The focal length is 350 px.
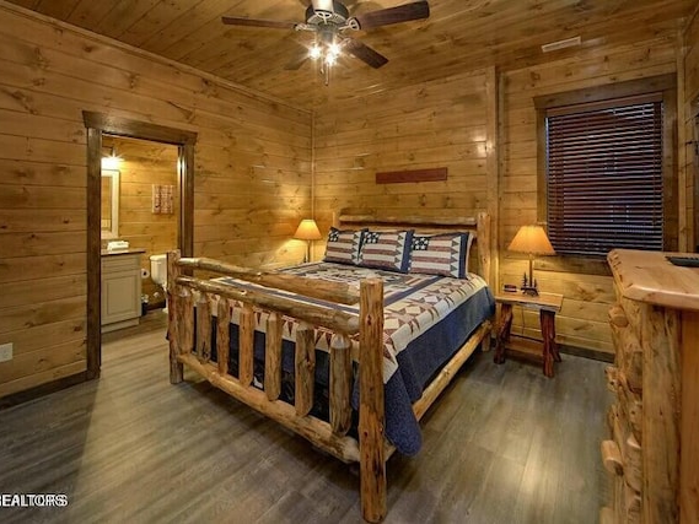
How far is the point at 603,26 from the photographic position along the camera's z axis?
259cm

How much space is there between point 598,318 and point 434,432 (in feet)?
6.48

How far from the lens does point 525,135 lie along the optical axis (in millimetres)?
3266

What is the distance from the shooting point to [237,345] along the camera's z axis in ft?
7.25

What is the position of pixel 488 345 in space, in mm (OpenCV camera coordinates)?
(1292, 777, 3302)

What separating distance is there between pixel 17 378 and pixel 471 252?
3.71 meters

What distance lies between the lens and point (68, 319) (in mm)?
2587

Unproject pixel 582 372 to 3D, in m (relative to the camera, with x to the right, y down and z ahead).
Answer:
(1.86, 0.88, 2.83)

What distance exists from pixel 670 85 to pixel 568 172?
0.85m

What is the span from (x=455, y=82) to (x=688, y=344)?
135 inches

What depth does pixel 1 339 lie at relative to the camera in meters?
2.31

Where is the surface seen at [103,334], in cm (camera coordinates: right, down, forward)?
(-258, 76, 371)

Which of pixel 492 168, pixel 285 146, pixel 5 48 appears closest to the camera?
pixel 5 48

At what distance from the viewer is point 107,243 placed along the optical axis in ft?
14.1

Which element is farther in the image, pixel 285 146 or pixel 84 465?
pixel 285 146

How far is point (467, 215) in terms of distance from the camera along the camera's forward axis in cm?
354

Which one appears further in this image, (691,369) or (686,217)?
(686,217)

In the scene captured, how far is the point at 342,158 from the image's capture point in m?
4.39

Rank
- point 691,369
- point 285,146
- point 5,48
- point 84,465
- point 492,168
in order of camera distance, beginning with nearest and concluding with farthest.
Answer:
1. point 691,369
2. point 84,465
3. point 5,48
4. point 492,168
5. point 285,146

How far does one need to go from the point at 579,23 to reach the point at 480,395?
275 centimetres

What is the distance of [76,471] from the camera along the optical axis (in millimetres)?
1702

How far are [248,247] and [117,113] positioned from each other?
1688 mm

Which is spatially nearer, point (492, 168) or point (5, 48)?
point (5, 48)
